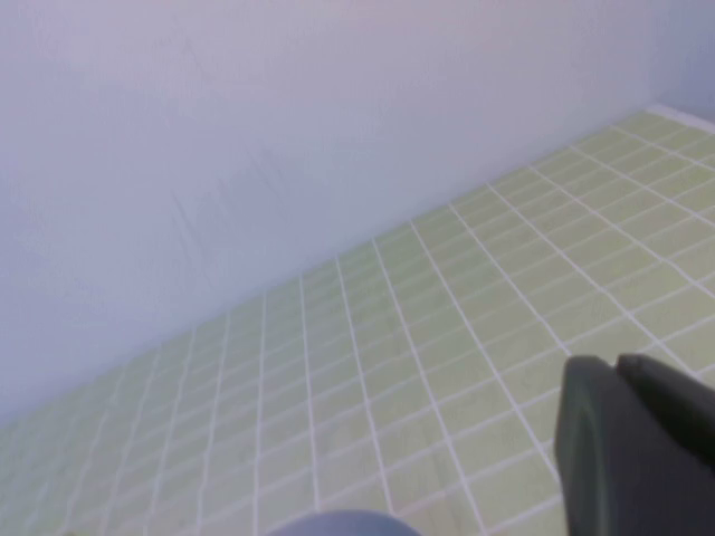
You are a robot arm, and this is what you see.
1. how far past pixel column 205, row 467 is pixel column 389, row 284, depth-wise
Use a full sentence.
Behind pixel column 205, row 467, at a greater camera distance, sits pixel column 389, row 284, by 12.2 cm.
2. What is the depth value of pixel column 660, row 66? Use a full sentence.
Measured from the camera, pixel column 660, row 66 is 73.8 cm away.
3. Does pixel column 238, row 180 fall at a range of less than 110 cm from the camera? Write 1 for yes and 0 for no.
1
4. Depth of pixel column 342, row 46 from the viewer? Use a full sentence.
The estimated depth of pixel column 342, row 46 from the camera is 66.2 cm.
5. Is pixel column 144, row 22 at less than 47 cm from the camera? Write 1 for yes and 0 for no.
0
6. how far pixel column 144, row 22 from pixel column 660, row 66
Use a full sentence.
Taking depth into account, pixel column 144, row 22 and pixel column 660, row 66 are 53.4 cm apart.
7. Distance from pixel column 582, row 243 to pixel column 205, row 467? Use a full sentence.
The estimated distance from pixel column 582, row 243 to pixel column 205, row 467 is 37.3 cm.
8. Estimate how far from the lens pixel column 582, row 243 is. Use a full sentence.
Looking through the camera, pixel column 582, row 243 is about 58.6 cm away.
